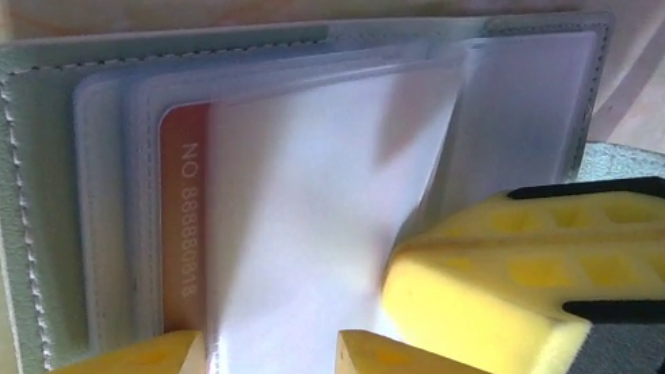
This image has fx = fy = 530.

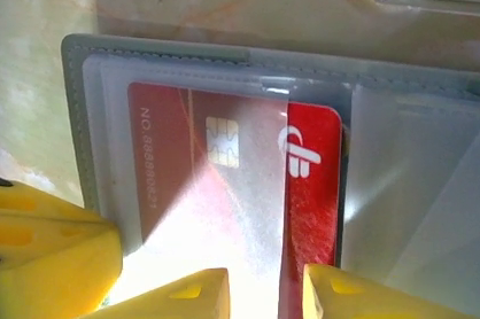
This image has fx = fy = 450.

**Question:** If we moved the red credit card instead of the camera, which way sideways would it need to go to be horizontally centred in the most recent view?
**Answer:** left

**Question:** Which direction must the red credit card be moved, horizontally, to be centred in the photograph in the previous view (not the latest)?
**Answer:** right

